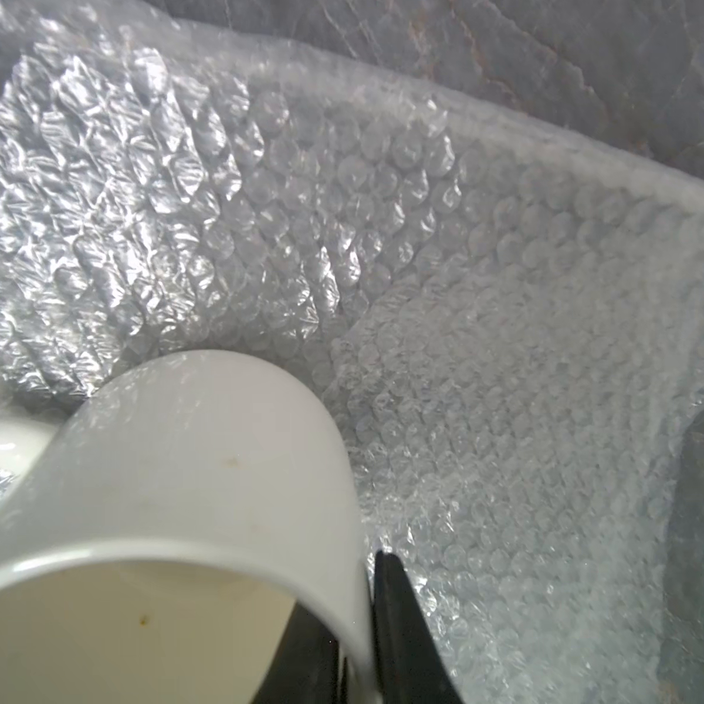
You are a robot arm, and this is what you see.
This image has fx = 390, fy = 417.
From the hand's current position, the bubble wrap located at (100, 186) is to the left.
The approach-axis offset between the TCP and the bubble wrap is 6.9 centimetres.
